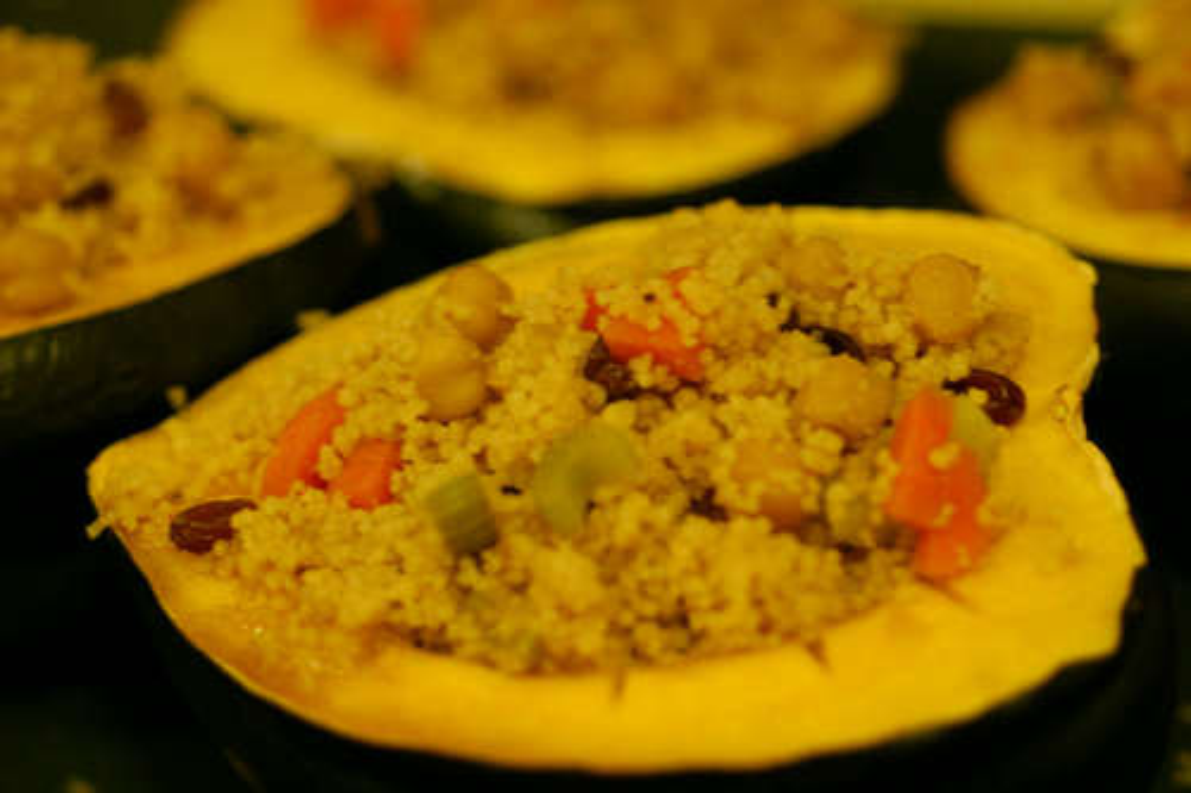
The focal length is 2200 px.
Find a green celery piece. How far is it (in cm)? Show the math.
Position in the image: (580, 472)
Opposite edges: (541, 515), (620, 432)
Apparent size = √((620 − 541)² + (515 − 432)²) = 115 px
Actual size ≈ 1.4 cm
Distance from the camera = focal length × actual size / apparent size = 2200 × 1.4 / 115 = 26.8 cm
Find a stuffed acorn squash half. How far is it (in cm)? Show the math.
Position in the image: (653, 501)
Opposite edges: (129, 548), (1101, 463)
Apparent size = √((1101 − 129)² + (548 − 463)²) = 976 px
Actual size ≈ 12.4 cm
Distance from the camera = focal length × actual size / apparent size = 2200 × 12.4 / 976 = 28.0 cm
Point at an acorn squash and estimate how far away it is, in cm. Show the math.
Position in the image: (701, 696)
Opposite edges: (167, 610), (1139, 544)
Apparent size = √((1139 − 167)² + (610 − 544)²) = 974 px
Actual size ≈ 11.8 cm
Distance from the camera = focal length × actual size / apparent size = 2200 × 11.8 / 974 = 26.7 cm
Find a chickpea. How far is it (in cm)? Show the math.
Position in the image: (846, 398)
Opposite edges: (799, 391), (892, 403)
Apparent size = √((892 − 799)² + (403 − 391)²) = 94 px
Actual size ≈ 1.2 cm
Distance from the camera = focal length × actual size / apparent size = 2200 × 1.2 / 94 = 28.1 cm
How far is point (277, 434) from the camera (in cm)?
31.2
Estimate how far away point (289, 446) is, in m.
0.30
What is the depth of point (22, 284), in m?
0.35
